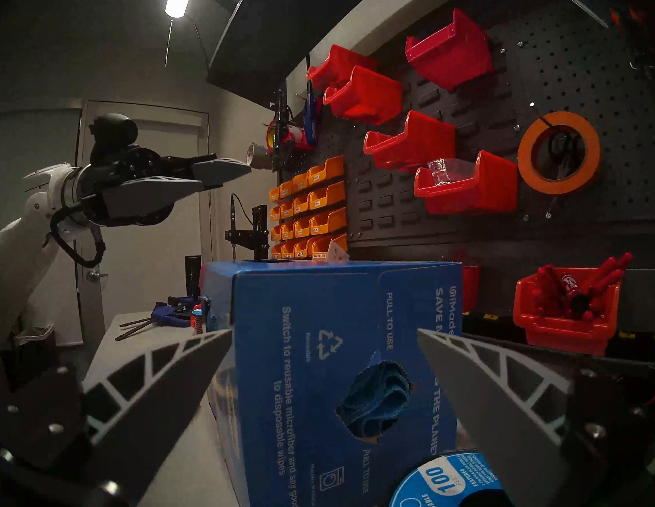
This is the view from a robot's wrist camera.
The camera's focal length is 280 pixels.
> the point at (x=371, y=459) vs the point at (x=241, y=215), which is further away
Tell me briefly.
The point at (x=241, y=215), I'd say.
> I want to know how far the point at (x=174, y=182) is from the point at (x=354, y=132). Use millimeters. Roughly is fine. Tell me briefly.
Around 668 millimetres, point to point.
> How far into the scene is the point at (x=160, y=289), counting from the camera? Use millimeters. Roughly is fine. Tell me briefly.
Somewhere near 2252 millimetres.
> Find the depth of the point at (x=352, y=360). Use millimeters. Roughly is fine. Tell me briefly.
Close to 174 millimetres.
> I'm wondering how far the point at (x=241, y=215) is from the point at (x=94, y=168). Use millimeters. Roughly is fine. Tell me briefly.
Somewhere around 1986 millimetres.
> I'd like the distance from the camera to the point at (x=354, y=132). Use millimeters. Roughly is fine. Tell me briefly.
It's 770 millimetres away.
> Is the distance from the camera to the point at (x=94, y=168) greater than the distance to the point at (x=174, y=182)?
yes
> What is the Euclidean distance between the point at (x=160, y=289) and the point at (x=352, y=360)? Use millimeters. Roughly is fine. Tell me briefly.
They're about 2542 millimetres apart.
